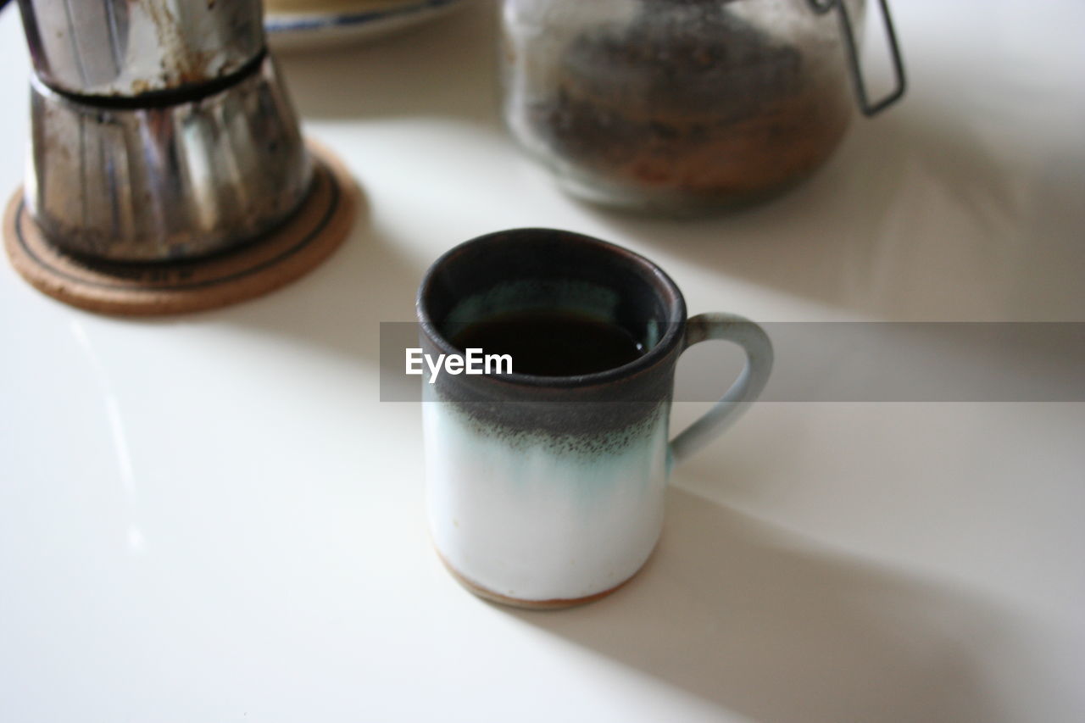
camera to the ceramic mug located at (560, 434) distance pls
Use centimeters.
37.8
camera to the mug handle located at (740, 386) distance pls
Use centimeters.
42.6
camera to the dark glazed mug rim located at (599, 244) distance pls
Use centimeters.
41.5
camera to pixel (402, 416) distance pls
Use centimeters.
48.0
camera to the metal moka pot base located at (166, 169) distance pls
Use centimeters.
50.1
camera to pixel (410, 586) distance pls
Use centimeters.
42.7
